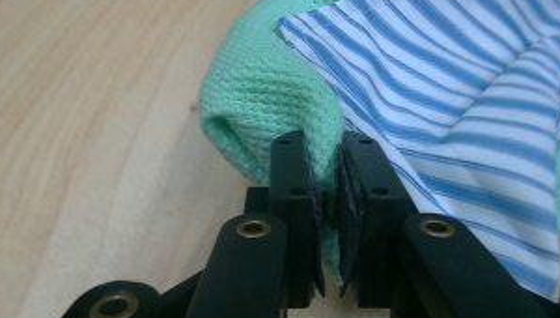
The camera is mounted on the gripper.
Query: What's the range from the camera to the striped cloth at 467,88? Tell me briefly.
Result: 14.2 cm or so.
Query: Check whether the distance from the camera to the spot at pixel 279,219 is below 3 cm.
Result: No
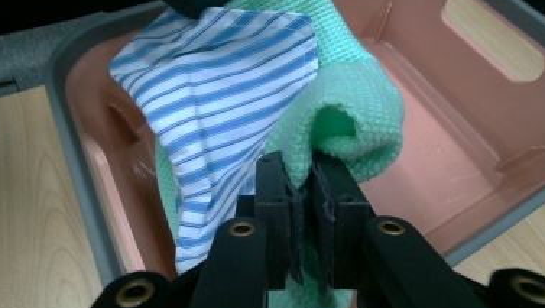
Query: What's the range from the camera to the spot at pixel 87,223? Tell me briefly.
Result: 12.1 cm or so.
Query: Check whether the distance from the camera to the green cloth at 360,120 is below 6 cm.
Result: No
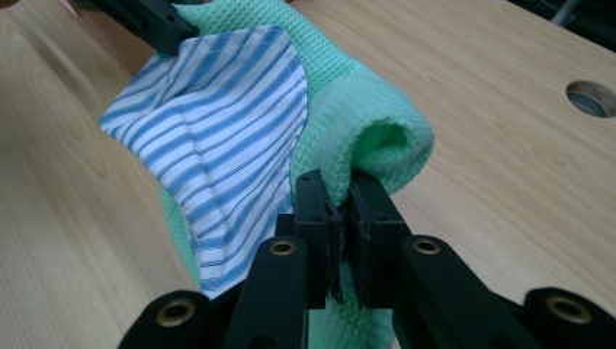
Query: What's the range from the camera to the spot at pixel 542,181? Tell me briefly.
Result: 25.8 cm or so.
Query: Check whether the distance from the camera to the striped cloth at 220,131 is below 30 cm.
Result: Yes
